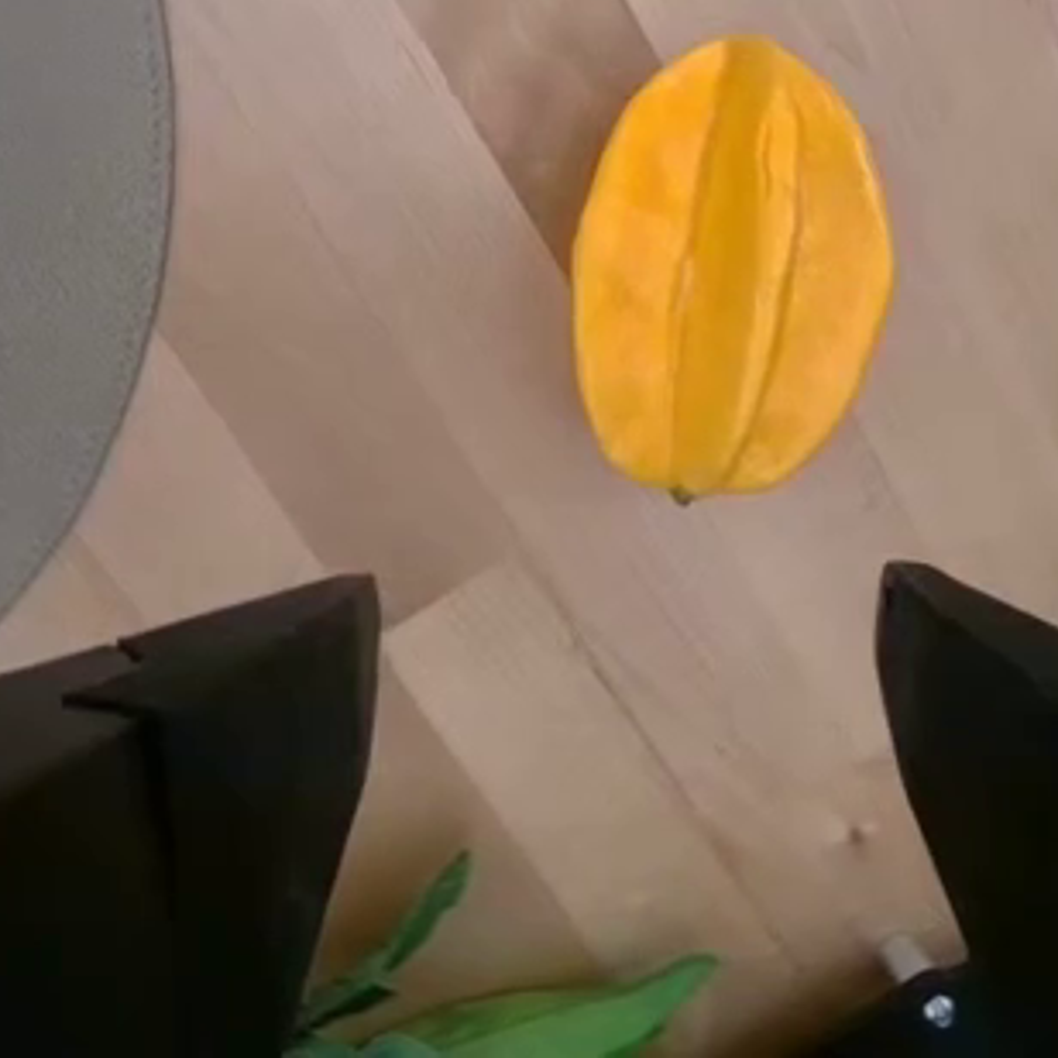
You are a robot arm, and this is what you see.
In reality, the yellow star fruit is 0.072 metres wide.
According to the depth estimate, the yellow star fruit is 0.230 metres from the camera.
